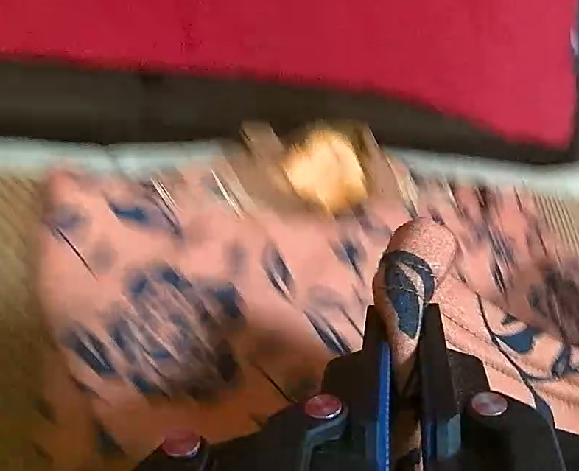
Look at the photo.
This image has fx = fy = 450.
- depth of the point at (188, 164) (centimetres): 31.4
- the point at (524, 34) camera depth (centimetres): 48.1
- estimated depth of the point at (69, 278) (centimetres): 20.7
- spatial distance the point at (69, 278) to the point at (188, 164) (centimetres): 13.4
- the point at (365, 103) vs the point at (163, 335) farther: point at (365, 103)
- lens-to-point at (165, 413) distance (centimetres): 18.6
